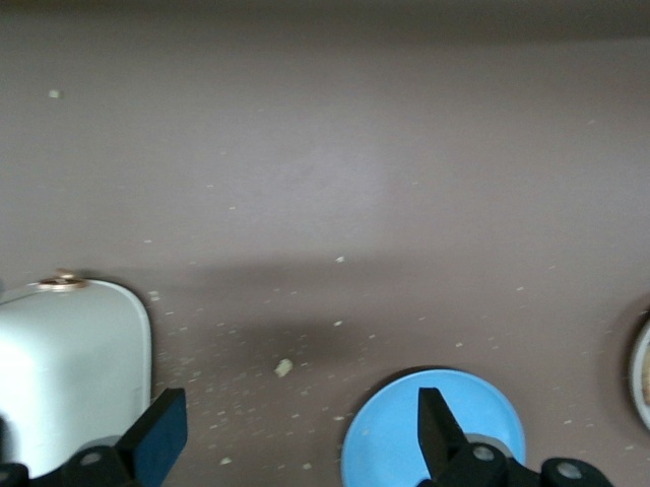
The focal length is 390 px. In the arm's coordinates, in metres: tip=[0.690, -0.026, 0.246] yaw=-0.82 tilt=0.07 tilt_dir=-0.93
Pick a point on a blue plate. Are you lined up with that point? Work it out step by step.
Blue plate: at (382, 456)
Going straight down, the gripper lands at: (303, 283)
Gap right in the picture ≈ 0.081 m
Gap up in the picture ≈ -0.195 m
Picture right, in the arm's axes = (cos(yaw), sin(yaw)) = (cos(-0.82), sin(-0.82)) = (0.682, -0.731)
Picture up, in the arm's axes = (-sin(yaw), cos(yaw)) = (0.731, 0.682)
Move = gap right × picture right + gap up × picture up = 0.081 × (0.682, -0.731) + (-0.195) × (0.731, 0.682) = (-0.087, -0.192) m
Goal = tip + move = (0.690, -0.026) + (-0.087, -0.192) = (0.603, -0.218) m
Distance to move = √((-0.087)² + (-0.192)²) = 0.211 m
Lined up (within 0.02 m)? 0.211 ≥ 0.02, so no
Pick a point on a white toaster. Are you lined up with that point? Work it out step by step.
White toaster: at (75, 335)
Going straight down, the gripper lands at: (303, 283)
Gap right in the picture ≈ -0.169 m
Gap up in the picture ≈ -0.011 m
Picture right, in the arm's axes = (cos(yaw), sin(yaw)) = (cos(-0.82), sin(-0.82)) = (0.682, -0.731)
Picture up, in the arm's axes = (-sin(yaw), cos(yaw)) = (0.731, 0.682)
Move = gap right × picture right + gap up × picture up = -0.169 × (0.682, -0.731) + (-0.011) × (0.731, 0.682) = (-0.123, 0.116) m
Goal = tip + move = (0.690, -0.026) + (-0.123, 0.116) = (0.567, 0.090) m
Distance to move = √((-0.123)² + 0.116²) = 0.169 m
Lined up (within 0.02 m)? 0.169 ≥ 0.02, so no
